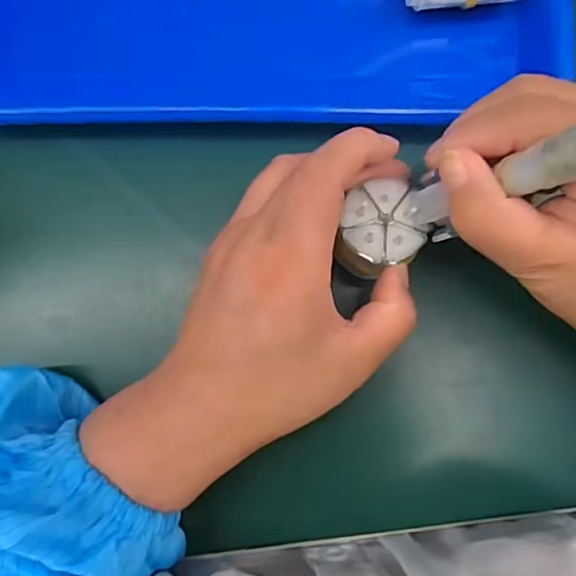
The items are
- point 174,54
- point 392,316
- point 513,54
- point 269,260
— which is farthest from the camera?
point 174,54

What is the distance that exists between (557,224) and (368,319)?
79 mm

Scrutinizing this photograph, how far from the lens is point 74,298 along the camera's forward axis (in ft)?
0.976

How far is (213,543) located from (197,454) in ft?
0.326

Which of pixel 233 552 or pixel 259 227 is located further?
pixel 233 552

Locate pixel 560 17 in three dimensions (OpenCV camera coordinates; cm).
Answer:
(13.7, -13.7, 27.3)

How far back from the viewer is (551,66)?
0.276 m

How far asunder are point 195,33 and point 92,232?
132mm

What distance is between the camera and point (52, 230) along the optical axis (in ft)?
0.990

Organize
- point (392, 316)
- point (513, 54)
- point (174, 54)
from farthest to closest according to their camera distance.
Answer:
point (174, 54) → point (513, 54) → point (392, 316)

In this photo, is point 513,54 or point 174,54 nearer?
point 513,54

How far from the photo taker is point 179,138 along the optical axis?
32.7cm

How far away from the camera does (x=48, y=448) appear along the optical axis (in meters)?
0.240

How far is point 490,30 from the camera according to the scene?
11.76 inches

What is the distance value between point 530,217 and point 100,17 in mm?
251

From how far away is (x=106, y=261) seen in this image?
299mm

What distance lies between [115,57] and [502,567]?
312 mm

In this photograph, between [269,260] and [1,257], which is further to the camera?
[1,257]

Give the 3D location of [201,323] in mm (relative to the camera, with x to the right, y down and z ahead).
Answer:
(-34, 14, 226)

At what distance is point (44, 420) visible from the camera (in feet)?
0.889

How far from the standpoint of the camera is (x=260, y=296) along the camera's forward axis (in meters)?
0.207

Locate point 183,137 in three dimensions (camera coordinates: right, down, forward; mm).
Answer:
(-61, -89, 327)

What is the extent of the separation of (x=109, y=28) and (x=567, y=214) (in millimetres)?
257
